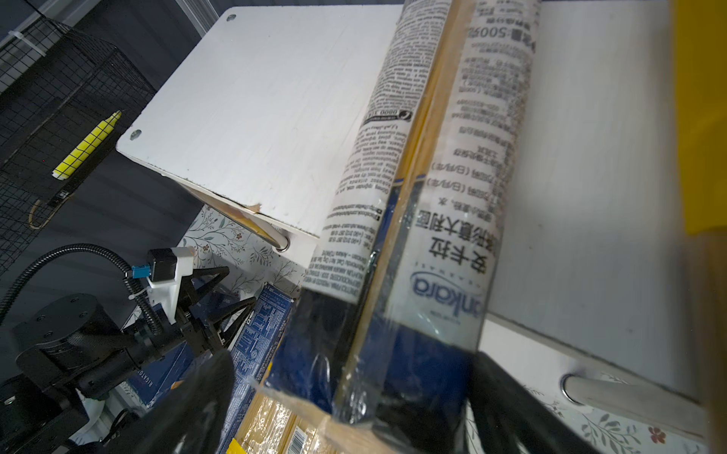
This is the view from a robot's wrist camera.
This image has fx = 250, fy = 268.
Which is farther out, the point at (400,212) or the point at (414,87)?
point at (414,87)
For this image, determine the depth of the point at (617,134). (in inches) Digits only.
4.9
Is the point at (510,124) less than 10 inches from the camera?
Yes
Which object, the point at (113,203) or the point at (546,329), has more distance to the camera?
point at (113,203)
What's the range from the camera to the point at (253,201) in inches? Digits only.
6.6
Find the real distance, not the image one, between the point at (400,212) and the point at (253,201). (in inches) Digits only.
4.2
